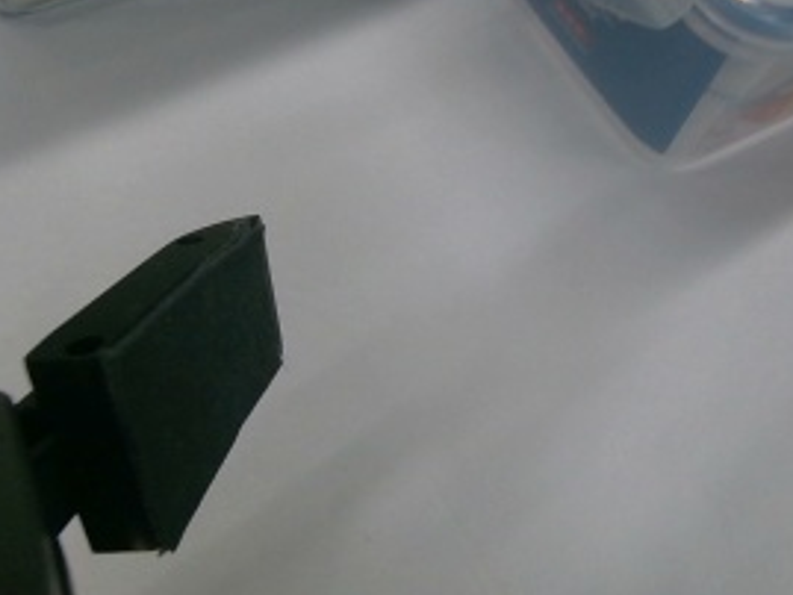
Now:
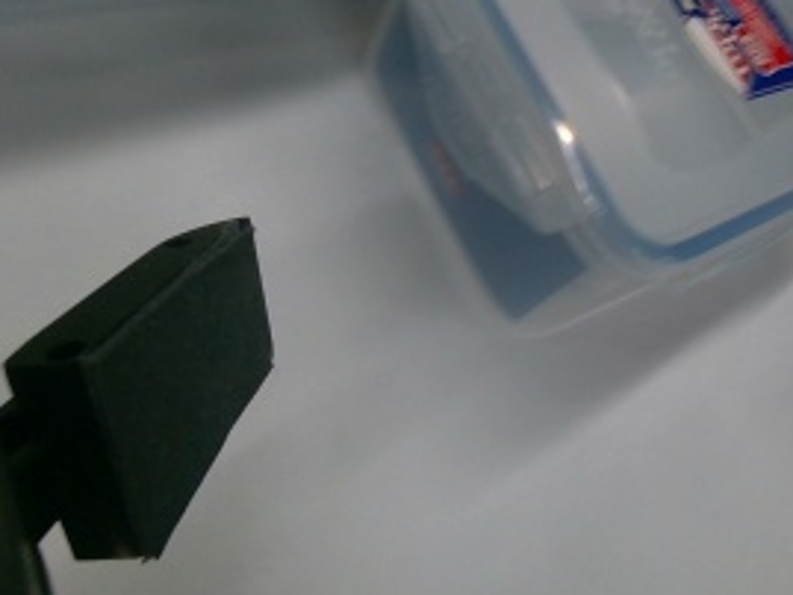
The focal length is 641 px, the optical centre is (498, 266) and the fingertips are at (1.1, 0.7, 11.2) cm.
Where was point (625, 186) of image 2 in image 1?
out of view
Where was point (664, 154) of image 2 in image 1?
out of view
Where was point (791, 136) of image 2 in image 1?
out of view
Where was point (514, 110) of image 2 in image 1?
out of view
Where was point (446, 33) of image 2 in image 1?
out of view
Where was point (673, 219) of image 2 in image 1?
out of view
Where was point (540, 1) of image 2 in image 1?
out of view
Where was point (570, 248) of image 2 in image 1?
[698, 39]
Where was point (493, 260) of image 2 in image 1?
[630, 95]
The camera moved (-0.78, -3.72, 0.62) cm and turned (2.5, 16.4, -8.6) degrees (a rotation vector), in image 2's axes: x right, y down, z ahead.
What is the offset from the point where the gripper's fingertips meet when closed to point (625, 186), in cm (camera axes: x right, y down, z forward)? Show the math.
Match in image 1: out of view, so can't triangulate
Estimated depth ≈ 14.7 cm
Right of the camera = (x - centre x) * depth / focal length = (625 - 498) * 14.7 / 641 = 2.9 cm
Down from the camera = (y - centre y) * depth / focal length = (186 - 266) * 14.7 / 641 = -1.8 cm
From the fingertips = (right, down, depth) - fingertips = (2.9, -1.8, 14.7) - (1.1, 0.7, 11.2) = (1.8, -2.5, 3.5) cm
Is that point where the fingertips would close? no
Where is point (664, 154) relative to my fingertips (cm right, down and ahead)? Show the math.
Match in image 1: out of view, so can't triangulate
Estimated depth ≈ 15.7 cm
Right of the camera = (x - centre x) * depth / focal length = (664 - 498) * 15.7 / 641 = 4.1 cm
Down from the camera = (y - centre y) * depth / focal length = (154 - 266) * 15.7 / 641 = -2.7 cm
From the fingertips = (right, down, depth) - fingertips = (4.1, -2.7, 15.7) - (1.1, 0.7, 11.2) = (3.0, -3.4, 4.5) cm
Is that point where the fingertips would close? no
